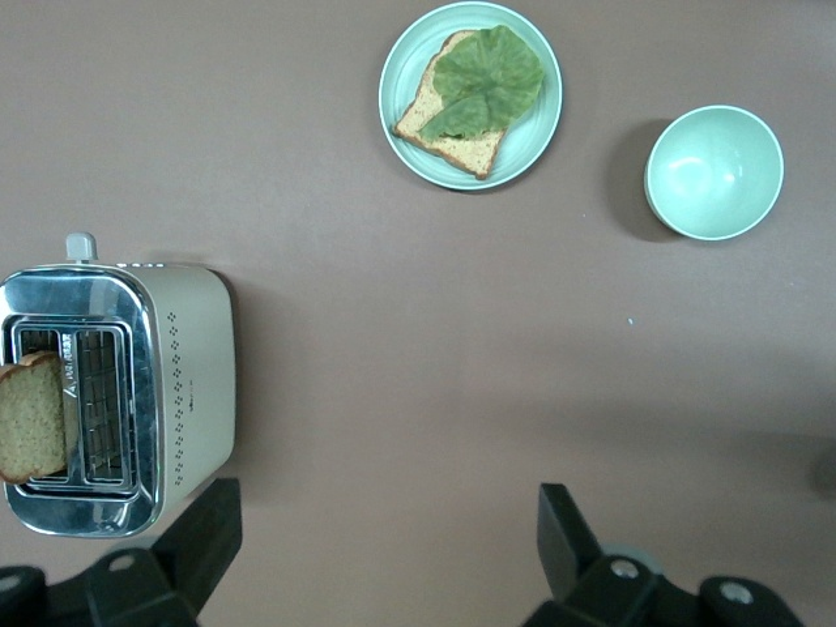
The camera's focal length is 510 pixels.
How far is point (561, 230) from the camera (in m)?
0.58
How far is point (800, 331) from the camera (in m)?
0.57
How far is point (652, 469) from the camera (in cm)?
59.9
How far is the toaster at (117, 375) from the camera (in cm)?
46.7
